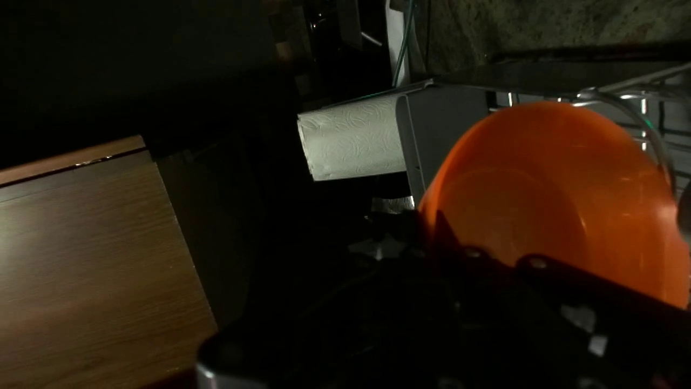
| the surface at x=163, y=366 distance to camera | 0.658 meters |
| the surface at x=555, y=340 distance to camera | 0.081 meters |
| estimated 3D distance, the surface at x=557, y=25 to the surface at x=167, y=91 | 1.553 meters |
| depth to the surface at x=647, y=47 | 0.319 meters |
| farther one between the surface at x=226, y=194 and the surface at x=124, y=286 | the surface at x=226, y=194 |
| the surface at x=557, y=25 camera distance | 0.409 meters |
